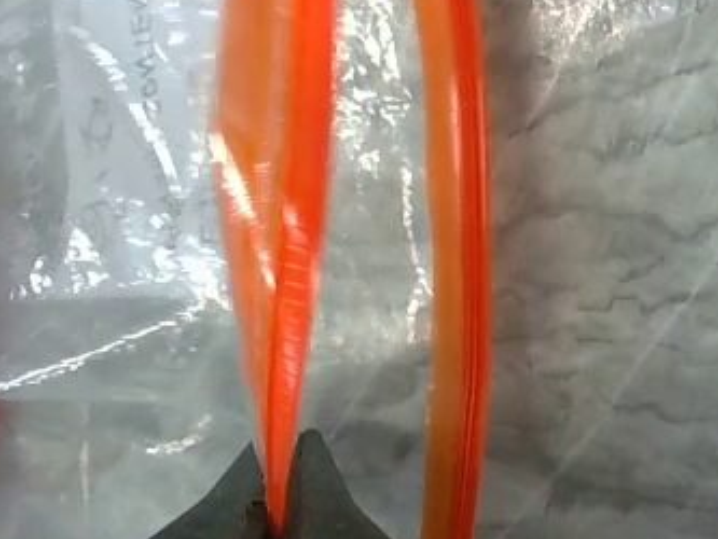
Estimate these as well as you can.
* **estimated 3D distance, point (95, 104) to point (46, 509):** 9.4 cm
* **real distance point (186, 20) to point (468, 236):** 6.2 cm
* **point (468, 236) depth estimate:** 13.4 cm
